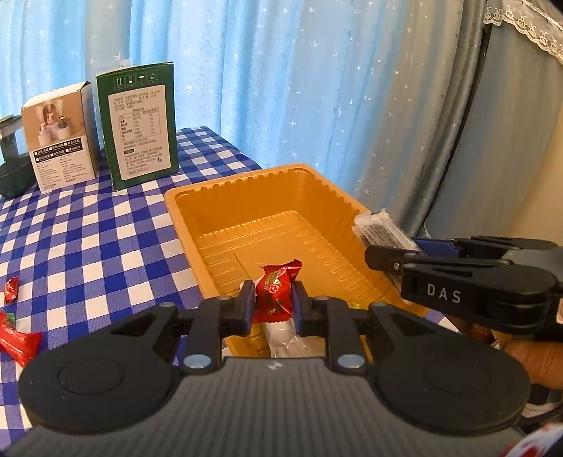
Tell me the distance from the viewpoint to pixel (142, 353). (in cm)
5.8 cm.
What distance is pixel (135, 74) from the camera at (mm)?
306 mm.
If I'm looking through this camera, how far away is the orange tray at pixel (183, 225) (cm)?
25.1 cm.
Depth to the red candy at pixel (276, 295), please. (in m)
0.142 m.
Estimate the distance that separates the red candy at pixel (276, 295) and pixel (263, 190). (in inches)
9.1 in.
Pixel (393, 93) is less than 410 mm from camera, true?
No.
